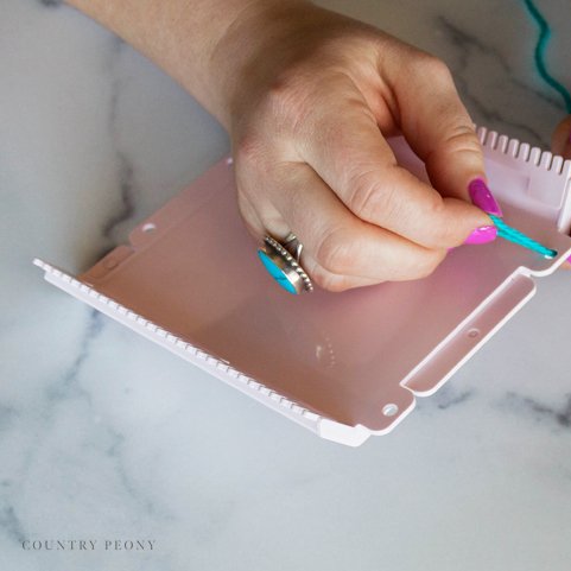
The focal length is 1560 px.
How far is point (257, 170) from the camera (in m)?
0.472
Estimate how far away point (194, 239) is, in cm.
50.9
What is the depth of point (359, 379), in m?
0.465
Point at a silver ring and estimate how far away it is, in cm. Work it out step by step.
Position in the image: (286, 264)
Opposite edges: (267, 235), (304, 292)
Span in the image = √((304 - 267)² + (292 - 235)²) = 68 px
Actual span ≈ 2.1 cm
Distance = focal length · actual span / span in the image = 1560 · 2.1 / 68 = 48.2 cm
